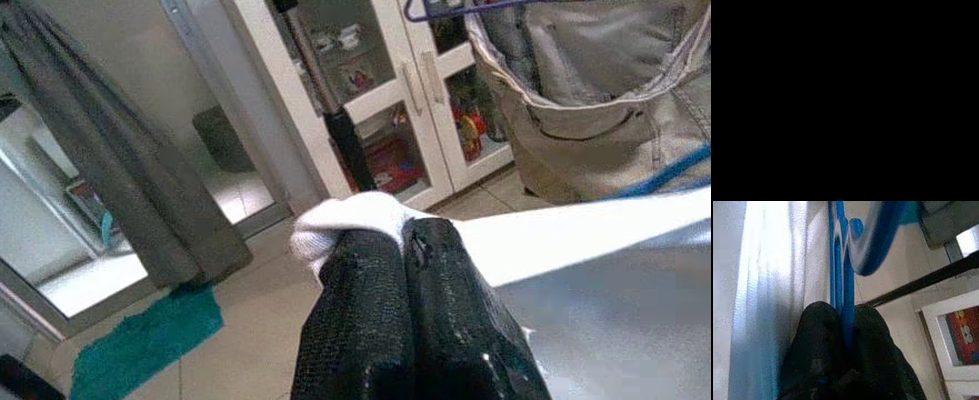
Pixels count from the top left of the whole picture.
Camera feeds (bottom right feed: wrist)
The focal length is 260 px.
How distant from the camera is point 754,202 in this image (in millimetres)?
98

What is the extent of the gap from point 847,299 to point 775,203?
5.0 centimetres

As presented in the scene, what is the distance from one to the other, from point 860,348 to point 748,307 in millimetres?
39

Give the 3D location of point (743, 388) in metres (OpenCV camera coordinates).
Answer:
(-0.031, 0.027, 0.076)

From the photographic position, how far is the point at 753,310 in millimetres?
81

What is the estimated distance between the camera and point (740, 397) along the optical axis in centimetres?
7.6

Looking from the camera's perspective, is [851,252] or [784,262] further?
[784,262]

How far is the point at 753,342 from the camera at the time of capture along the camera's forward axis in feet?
0.26

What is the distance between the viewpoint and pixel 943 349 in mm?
1244

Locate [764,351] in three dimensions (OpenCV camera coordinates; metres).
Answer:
(-0.024, 0.015, 0.075)

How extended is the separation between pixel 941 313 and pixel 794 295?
1.22 metres

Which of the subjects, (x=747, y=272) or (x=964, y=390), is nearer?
(x=747, y=272)

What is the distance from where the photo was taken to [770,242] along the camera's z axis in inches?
3.56

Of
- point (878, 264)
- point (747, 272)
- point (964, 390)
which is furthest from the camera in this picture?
point (964, 390)

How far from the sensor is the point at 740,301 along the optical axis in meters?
0.08

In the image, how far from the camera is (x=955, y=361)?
1.25m
